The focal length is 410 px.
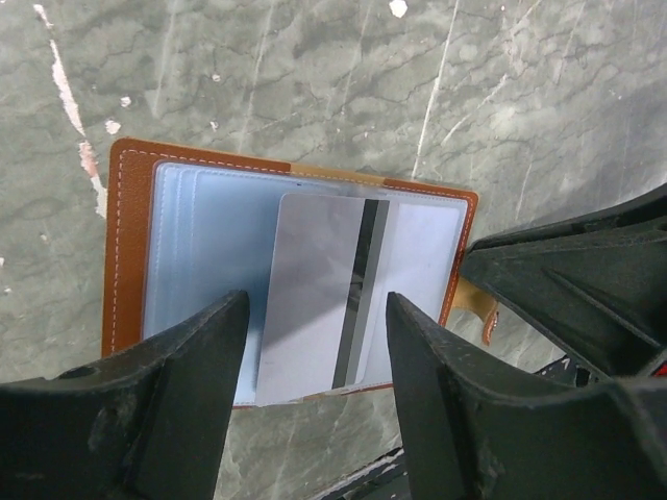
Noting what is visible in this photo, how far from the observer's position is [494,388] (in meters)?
0.067

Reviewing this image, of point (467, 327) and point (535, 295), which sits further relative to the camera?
point (467, 327)

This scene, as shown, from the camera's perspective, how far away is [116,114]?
12.3cm

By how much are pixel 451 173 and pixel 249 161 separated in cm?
9.7

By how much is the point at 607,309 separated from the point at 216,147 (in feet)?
0.526

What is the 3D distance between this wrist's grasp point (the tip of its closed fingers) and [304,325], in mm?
23

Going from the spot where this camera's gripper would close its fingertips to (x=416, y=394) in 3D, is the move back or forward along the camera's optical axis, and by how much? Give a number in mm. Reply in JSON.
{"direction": "back", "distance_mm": 52}

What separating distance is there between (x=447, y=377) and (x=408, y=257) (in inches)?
4.32

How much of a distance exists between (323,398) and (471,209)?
11.8 cm

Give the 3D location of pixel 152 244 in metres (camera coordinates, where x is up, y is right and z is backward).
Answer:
(0.003, -0.060, -0.136)

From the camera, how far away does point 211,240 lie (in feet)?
0.463

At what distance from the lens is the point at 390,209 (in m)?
0.169

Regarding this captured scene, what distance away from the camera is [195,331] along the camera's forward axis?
0.102m

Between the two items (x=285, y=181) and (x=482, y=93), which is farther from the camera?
(x=482, y=93)

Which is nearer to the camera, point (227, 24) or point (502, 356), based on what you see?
point (227, 24)

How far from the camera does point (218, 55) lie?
0.430 ft

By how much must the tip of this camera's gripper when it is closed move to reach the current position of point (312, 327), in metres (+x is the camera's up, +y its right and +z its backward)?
(-0.012, -0.010, -0.018)

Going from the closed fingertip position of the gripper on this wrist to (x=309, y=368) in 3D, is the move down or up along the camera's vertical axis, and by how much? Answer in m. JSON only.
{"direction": "down", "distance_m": 0.030}

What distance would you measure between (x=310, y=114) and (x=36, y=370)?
0.424 ft

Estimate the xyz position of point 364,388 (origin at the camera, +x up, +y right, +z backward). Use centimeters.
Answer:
(-6.7, 1.6, -20.2)

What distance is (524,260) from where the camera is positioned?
17.6 cm

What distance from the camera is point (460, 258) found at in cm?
20.4

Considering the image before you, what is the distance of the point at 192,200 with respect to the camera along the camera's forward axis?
0.444 feet

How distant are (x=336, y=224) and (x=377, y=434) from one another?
0.132 meters

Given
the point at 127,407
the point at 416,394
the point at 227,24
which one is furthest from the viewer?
the point at 227,24

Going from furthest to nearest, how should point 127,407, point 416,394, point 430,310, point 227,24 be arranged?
1. point 430,310
2. point 227,24
3. point 416,394
4. point 127,407

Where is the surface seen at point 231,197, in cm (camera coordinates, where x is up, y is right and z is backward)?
(1.9, -3.5, -14.1)
